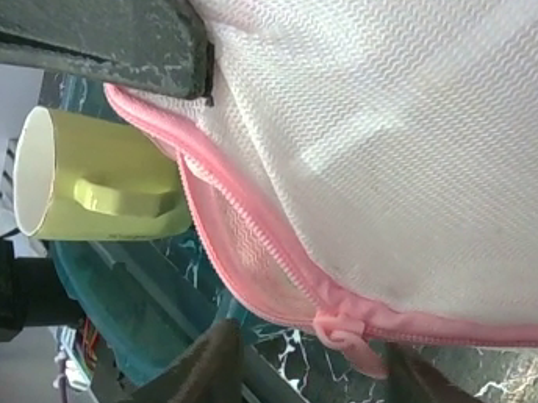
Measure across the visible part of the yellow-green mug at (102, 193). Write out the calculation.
Physical size ≈ 7.9 cm
Edge pixels: (102, 119), (102, 241)
Size in the image = 241 − 119 = 122 px
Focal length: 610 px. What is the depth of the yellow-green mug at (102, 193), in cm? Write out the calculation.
Distance = focal length × physical size / size in the image = 610 × 7.9 / 122 = 39.5 cm
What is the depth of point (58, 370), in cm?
62.4
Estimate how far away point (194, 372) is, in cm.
11.2
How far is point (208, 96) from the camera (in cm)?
10.6
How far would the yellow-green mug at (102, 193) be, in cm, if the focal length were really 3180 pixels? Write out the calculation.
Distance = focal length × physical size / size in the image = 3180 × 7.9 / 122 = 205.9 cm
